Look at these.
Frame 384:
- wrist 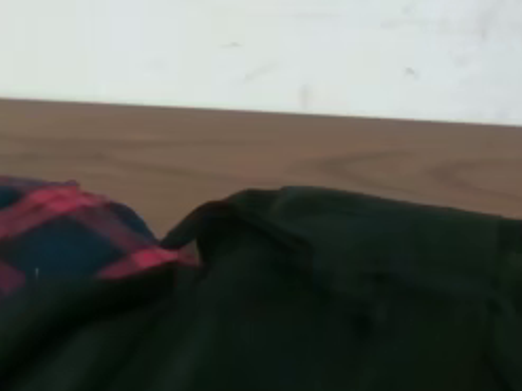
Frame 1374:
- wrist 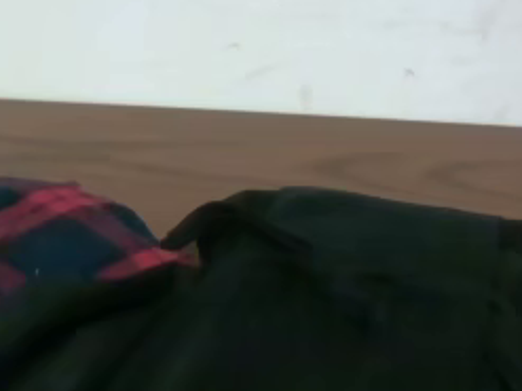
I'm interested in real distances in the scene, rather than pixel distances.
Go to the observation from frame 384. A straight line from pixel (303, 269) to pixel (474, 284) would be 0.085 m long.
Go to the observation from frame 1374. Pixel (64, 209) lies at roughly 0.379 m from the camera.
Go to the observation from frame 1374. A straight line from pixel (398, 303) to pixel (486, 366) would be 0.051 m long.
